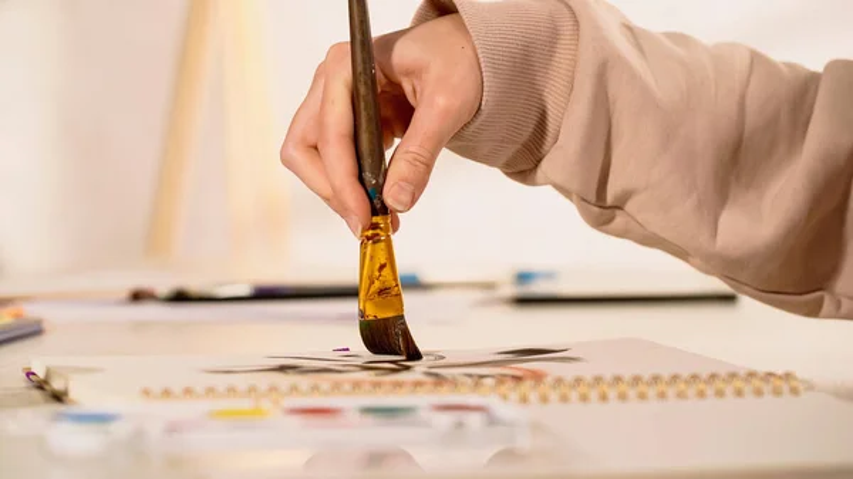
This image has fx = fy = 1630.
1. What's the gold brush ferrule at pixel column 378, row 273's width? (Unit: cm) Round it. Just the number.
2
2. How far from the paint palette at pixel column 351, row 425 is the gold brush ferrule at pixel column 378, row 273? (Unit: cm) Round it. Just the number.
20
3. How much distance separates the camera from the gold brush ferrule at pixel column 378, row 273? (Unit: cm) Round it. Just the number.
80
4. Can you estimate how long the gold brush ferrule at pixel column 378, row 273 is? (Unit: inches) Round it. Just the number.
2
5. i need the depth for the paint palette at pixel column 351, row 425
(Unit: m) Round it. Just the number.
0.61
